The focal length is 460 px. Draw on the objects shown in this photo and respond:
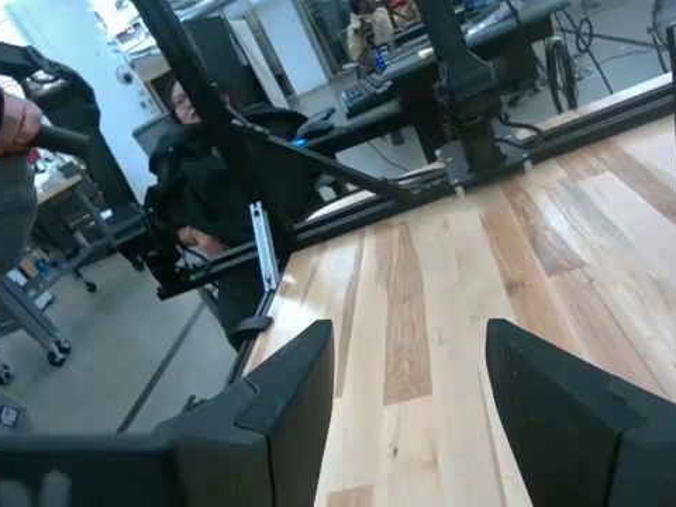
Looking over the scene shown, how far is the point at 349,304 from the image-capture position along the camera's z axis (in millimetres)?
567

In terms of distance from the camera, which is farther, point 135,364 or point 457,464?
point 135,364

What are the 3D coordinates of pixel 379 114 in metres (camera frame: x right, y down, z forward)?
(0.107, -0.351, 1.158)

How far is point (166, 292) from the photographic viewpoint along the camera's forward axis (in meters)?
0.86

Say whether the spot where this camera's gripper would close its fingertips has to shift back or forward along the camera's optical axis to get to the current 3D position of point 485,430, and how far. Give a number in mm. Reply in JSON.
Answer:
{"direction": "forward", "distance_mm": 223}

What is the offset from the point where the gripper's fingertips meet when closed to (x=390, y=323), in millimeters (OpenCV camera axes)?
(41, 57, 390)

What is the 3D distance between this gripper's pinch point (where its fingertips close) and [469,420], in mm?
274

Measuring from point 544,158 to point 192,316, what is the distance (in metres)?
2.57

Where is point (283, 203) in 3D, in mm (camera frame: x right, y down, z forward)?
(-94, -88, 819)

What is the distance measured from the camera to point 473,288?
485mm

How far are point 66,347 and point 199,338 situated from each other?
1300 millimetres

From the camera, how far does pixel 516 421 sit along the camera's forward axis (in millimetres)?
88

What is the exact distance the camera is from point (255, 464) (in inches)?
2.15

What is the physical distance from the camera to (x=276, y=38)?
14.547 feet

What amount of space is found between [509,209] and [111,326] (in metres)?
3.35

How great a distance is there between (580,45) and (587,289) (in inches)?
155.38

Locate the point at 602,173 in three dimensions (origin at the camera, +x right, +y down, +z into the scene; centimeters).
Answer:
(33.7, -10.2, 56.3)

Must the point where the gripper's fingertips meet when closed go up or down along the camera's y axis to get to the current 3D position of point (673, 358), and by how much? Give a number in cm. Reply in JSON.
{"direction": "down", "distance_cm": 5.5}

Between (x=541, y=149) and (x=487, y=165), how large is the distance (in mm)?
82

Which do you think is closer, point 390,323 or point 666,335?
point 666,335

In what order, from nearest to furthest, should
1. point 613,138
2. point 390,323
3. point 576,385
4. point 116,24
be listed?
point 576,385 → point 390,323 → point 613,138 → point 116,24

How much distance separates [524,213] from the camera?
0.57 meters

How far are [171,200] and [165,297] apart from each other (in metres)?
0.18

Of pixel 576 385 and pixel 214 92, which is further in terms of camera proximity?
pixel 214 92

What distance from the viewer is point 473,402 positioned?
357 mm

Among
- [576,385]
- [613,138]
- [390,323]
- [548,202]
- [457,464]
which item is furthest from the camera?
[613,138]

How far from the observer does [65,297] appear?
4.46m
